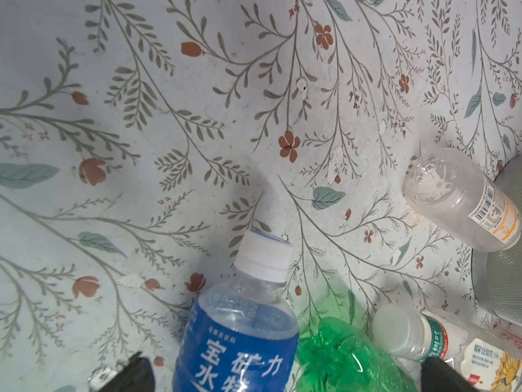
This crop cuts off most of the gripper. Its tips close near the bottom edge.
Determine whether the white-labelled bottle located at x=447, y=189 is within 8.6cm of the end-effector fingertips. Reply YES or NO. NO.
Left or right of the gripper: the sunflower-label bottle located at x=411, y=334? Pretty sure it's right.
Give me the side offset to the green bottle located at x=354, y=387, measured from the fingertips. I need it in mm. 44mm right or so.
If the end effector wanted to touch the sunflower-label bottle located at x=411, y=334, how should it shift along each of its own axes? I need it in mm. Move the gripper 101mm right, 100mm down and 102mm forward.
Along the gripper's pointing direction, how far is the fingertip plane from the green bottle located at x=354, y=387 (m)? About 0.058m.
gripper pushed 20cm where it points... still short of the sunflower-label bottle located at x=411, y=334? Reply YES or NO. NO.
